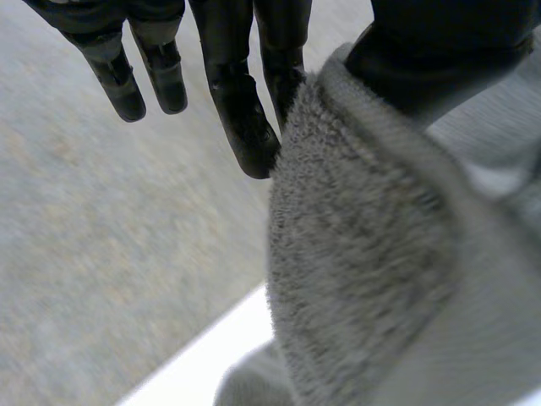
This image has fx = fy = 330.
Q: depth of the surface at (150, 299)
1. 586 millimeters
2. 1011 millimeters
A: 1
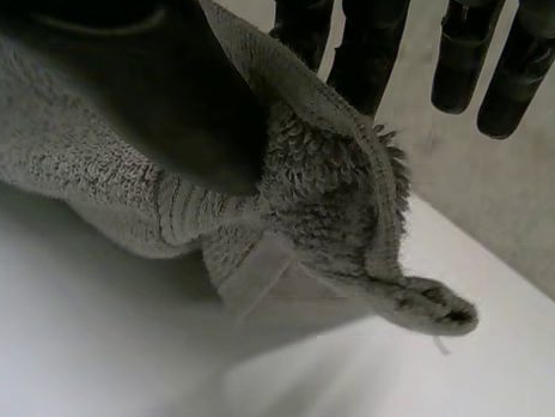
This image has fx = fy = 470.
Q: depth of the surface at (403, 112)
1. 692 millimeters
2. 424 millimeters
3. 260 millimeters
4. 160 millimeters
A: 1
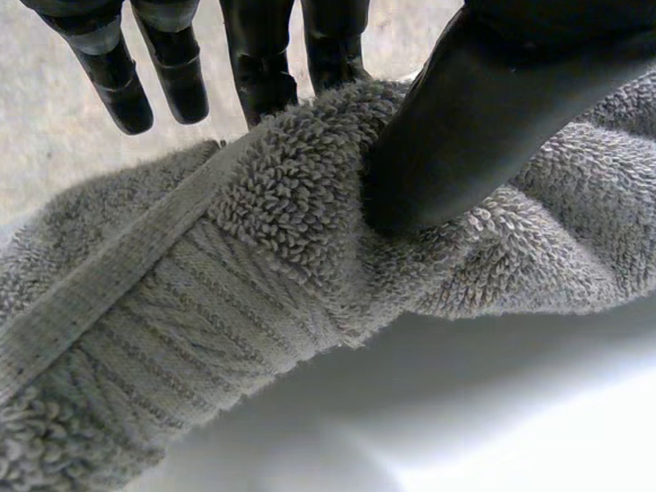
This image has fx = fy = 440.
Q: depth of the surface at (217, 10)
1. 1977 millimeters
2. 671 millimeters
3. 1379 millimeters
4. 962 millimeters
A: 2
